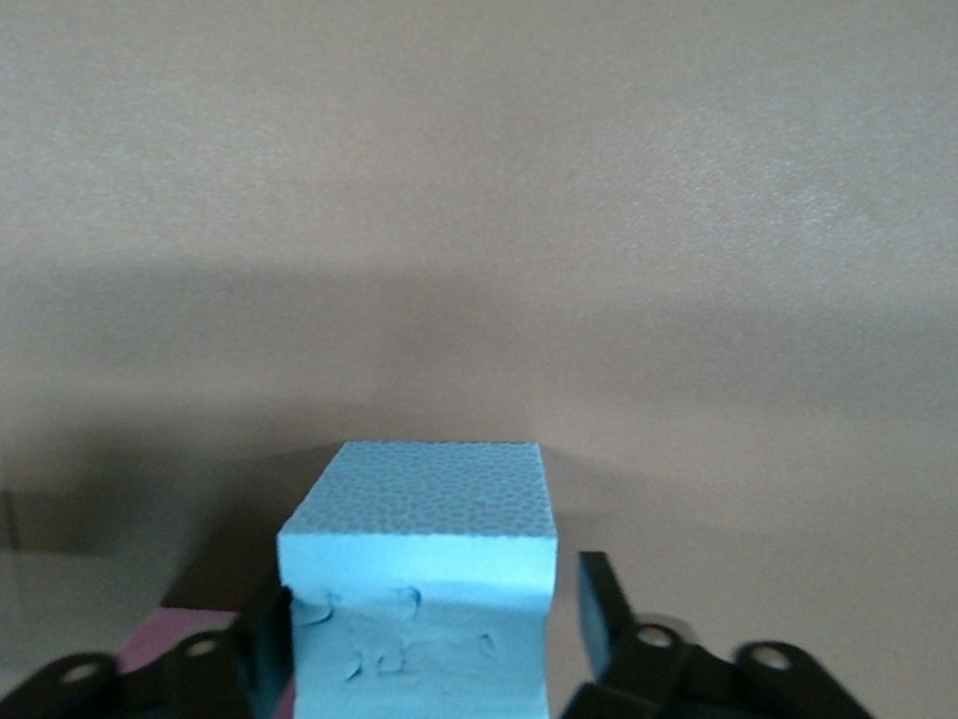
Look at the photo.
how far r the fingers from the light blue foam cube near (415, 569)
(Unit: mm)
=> 50 mm from the fingertips.
